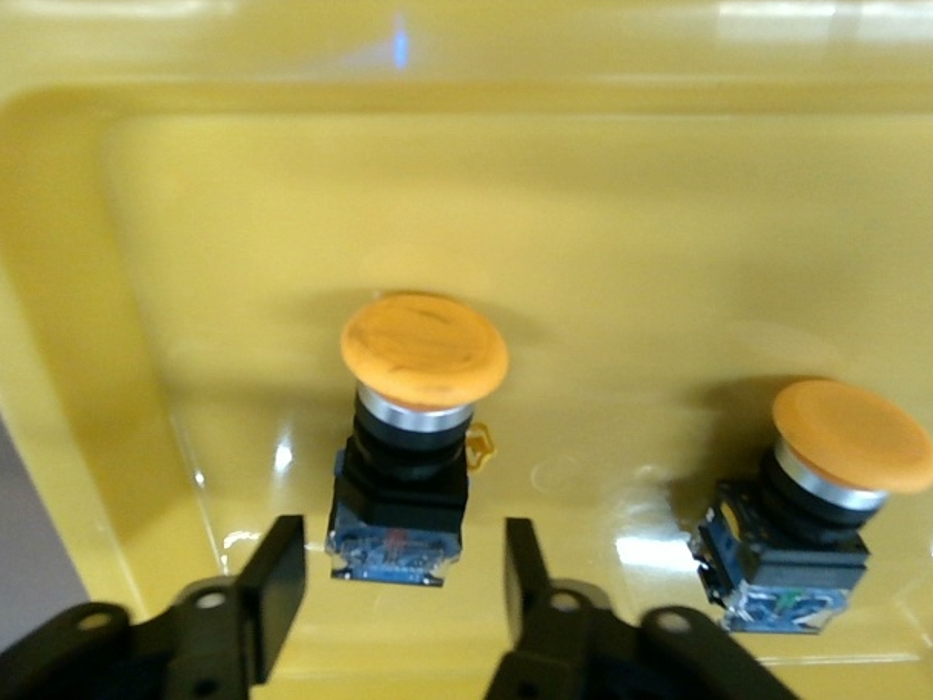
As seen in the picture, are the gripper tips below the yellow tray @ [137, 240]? Yes.
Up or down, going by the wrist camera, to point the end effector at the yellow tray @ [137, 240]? Up.
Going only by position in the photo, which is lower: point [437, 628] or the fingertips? Point [437, 628].
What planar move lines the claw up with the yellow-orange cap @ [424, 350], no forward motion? 0 cm right, 6 cm up.
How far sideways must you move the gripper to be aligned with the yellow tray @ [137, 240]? 7 cm left.
